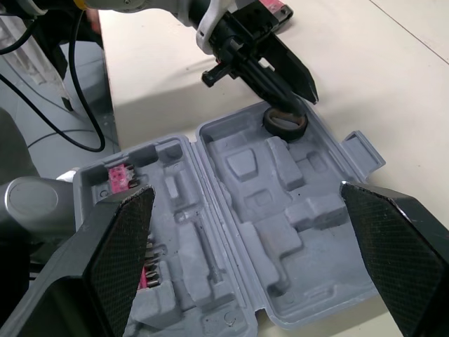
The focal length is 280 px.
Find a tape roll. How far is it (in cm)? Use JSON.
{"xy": [284, 130], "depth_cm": 27.3}
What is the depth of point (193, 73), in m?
0.360
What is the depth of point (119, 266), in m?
0.069
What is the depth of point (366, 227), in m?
0.086
